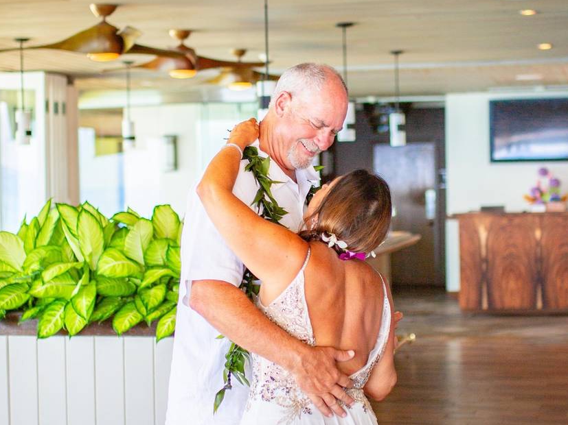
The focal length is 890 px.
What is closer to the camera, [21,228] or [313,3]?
[21,228]

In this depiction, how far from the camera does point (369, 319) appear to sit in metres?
1.90

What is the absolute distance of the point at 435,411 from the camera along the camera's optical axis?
5.64 meters

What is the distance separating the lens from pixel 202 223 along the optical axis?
74.6 inches

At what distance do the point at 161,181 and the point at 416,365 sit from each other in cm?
642

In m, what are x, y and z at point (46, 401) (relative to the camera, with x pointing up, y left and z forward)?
(-0.62, 0.77, 2.90)

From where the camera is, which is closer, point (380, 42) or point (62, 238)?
point (62, 238)

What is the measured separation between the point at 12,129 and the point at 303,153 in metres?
8.80

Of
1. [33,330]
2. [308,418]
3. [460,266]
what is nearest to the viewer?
[308,418]

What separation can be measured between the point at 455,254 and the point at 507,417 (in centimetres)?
707

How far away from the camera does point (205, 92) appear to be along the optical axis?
11.6 meters

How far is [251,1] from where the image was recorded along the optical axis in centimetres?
638

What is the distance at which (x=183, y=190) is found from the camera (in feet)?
41.5

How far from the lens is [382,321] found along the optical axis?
1.95 m

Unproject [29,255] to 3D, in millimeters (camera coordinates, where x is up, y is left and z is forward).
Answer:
(-142, 841, 2935)

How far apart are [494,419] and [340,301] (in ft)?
12.8

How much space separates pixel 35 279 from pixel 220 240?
1.25m

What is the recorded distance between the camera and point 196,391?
2.02 m

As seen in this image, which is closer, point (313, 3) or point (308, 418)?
point (308, 418)

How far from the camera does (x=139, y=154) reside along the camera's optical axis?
1272 centimetres

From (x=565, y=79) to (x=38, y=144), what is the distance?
249 inches

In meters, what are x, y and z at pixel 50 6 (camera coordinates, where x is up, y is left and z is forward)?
(1.51, 1.71, 6.51)

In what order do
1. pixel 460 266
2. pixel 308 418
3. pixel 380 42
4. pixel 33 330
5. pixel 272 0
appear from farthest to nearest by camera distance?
pixel 460 266, pixel 380 42, pixel 272 0, pixel 33 330, pixel 308 418
